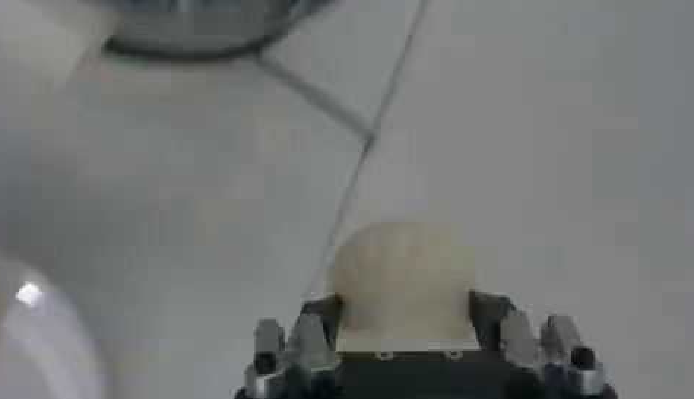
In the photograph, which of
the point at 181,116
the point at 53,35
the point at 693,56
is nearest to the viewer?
the point at 53,35

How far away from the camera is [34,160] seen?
1.303ft

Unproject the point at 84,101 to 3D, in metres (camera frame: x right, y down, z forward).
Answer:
(-0.222, -0.083, 0.419)

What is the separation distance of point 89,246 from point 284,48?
11.02 inches

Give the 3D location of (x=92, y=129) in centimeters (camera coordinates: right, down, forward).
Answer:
(-21.6, -6.0, 42.2)

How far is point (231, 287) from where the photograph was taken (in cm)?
48.5

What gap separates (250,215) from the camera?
500mm

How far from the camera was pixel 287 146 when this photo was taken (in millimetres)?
530

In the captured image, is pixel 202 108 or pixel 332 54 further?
pixel 332 54

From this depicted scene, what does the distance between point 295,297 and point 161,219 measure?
16.3cm

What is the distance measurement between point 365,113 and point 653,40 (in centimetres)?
46.5

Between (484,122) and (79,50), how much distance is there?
43.4 centimetres

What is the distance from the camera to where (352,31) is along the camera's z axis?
590mm

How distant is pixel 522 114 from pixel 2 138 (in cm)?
51.0

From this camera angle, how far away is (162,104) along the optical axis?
45.6cm

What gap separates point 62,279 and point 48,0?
9.70 inches

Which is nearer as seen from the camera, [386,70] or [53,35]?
[53,35]

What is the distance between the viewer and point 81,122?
41.7cm

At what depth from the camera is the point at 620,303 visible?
0.624m

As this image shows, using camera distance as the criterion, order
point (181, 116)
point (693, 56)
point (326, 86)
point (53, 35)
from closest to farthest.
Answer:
point (53, 35)
point (181, 116)
point (326, 86)
point (693, 56)

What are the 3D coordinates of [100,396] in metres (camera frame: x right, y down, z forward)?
(-0.200, 0.160, 0.402)

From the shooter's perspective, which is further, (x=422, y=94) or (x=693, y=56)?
(x=693, y=56)

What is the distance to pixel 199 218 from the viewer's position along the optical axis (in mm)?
471
